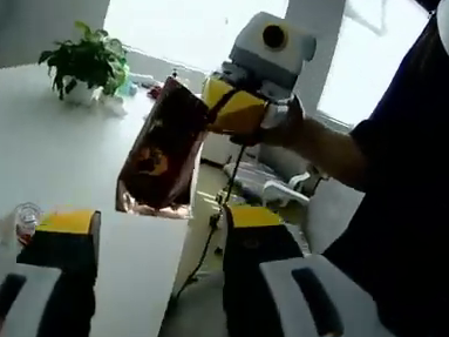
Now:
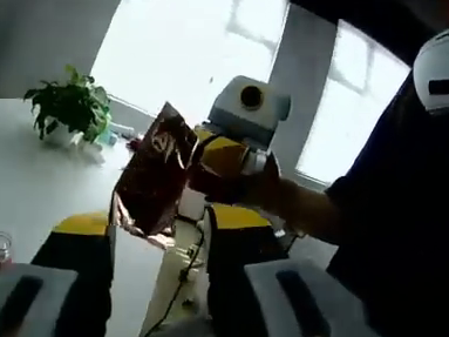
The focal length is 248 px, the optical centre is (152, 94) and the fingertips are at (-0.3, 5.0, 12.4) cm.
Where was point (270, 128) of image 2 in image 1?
[293, 71]
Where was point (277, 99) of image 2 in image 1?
[301, 40]
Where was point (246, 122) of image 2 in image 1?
[269, 64]
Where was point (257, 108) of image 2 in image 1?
[280, 49]
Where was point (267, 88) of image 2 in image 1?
[289, 28]
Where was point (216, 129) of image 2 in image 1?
[236, 73]
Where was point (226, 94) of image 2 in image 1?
[248, 33]
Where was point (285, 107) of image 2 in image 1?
[310, 48]
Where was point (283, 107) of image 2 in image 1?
[307, 48]
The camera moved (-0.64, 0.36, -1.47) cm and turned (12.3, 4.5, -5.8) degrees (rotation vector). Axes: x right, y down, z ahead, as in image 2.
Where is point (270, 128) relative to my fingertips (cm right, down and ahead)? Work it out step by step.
Same point in image 1: (293, 71)
Lens distortion: too large to triangulate
Depth by eye ≈ 22.9 cm
Right of the camera ≈ 11.9 cm
Down from the camera ≈ 3.4 cm
From the fingertips = (right, down, depth) - fingertips = (11.9, 3.4, 22.9) - (-0.3, 5.0, 12.4) = (12.2, -1.6, 10.5) cm
If I closed now, would that point be between the fingertips? no
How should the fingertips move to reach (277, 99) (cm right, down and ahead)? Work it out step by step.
Same point in image 1: (301, 40)
Lens distortion: too large to triangulate
Depth by eye ≈ 24.8 cm
Right of the camera ≈ 13.7 cm
Down from the camera ≈ 0.5 cm
From the fingertips = (right, down, depth) - fingertips = (13.7, 0.5, 24.8) - (-0.3, 5.0, 12.4) = (14.0, -4.5, 12.4) cm
If I closed now, would that point be between the fingertips? no
